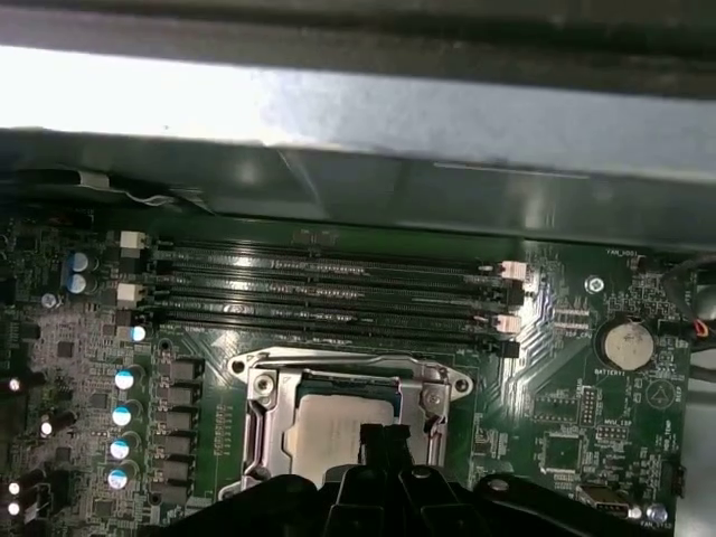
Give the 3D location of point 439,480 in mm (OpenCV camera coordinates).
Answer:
(21, 52, 111)

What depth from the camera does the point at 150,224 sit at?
0.185m

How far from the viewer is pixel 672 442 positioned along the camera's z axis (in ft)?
0.610

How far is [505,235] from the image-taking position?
0.589 feet

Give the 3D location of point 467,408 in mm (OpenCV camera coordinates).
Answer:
(47, 57, 186)

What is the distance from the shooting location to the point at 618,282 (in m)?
0.185

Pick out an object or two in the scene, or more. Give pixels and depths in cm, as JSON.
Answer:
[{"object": "round coin battery", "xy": [625, 341], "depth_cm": 17.9}, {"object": "cpu cover", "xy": [348, 373], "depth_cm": 18.4}]

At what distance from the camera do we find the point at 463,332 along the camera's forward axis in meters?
0.184

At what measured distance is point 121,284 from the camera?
6.62 inches

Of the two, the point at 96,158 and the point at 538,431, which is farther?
the point at 538,431

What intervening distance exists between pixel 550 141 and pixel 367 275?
0.148m

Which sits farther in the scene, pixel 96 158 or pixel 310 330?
pixel 310 330

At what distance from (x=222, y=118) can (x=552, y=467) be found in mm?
201

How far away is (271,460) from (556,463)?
0.120 meters

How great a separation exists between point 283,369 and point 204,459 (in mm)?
53

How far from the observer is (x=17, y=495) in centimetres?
17.7

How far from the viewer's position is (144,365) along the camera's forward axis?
0.187 m
